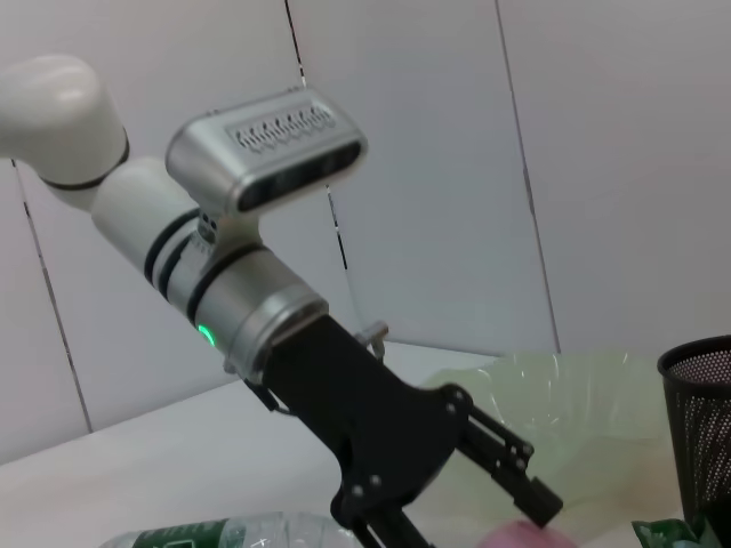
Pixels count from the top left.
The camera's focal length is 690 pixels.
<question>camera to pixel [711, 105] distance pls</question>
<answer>53.6 centimetres.</answer>
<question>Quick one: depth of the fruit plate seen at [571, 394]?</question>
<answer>57.3 centimetres.</answer>
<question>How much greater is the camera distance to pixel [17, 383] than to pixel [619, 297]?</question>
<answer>16.2 centimetres.</answer>
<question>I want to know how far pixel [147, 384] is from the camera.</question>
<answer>90.0 centimetres.</answer>
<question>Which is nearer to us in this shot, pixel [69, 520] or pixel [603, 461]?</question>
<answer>Pixel [603, 461].</answer>
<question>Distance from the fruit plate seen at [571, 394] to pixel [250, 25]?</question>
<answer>66.4 centimetres.</answer>
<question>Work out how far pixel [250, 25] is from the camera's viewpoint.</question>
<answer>94.7 centimetres.</answer>
